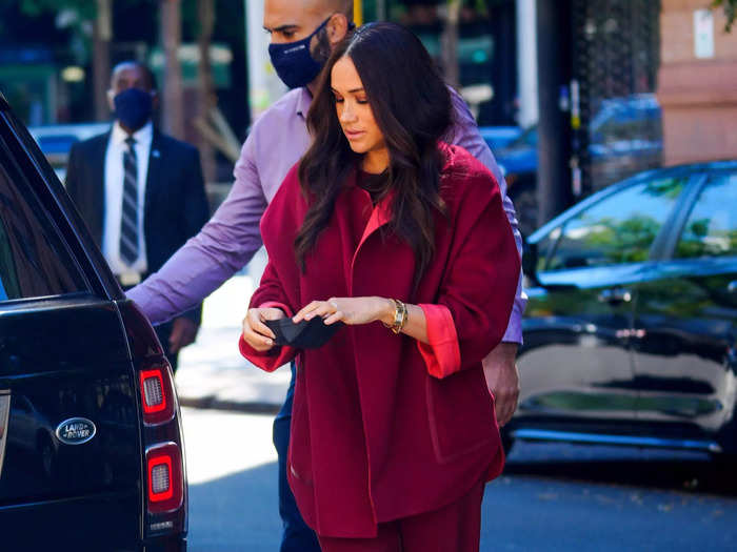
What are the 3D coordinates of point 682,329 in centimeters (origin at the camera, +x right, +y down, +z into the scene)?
(145, 25, 1210)

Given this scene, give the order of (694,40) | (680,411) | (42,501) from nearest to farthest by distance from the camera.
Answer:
(42,501)
(680,411)
(694,40)

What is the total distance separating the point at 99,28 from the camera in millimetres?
52531

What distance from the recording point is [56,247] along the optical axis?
214 inches

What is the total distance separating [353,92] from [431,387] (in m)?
0.63

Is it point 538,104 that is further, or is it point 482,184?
point 538,104

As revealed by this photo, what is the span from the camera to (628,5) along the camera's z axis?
73.0 feet

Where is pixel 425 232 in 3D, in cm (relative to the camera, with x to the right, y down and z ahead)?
(11, -9, 520)

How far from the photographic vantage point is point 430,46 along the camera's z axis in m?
65.8

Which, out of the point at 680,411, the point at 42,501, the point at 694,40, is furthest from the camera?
the point at 694,40

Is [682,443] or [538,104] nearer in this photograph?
[682,443]

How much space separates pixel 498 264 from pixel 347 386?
0.39 m

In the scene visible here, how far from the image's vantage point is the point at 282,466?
6750mm

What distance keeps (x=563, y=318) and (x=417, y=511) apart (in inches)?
297

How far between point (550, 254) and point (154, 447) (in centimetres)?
796

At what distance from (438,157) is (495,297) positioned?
1.07ft

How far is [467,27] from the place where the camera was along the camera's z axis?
6337cm

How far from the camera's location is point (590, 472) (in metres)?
13.9

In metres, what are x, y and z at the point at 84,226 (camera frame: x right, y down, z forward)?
(-0.60, -0.10, 5.52)

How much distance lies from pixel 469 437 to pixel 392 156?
1.96 ft

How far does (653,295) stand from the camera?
1230 cm

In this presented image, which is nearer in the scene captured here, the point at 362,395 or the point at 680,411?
the point at 362,395

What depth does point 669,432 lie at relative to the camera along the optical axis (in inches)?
485
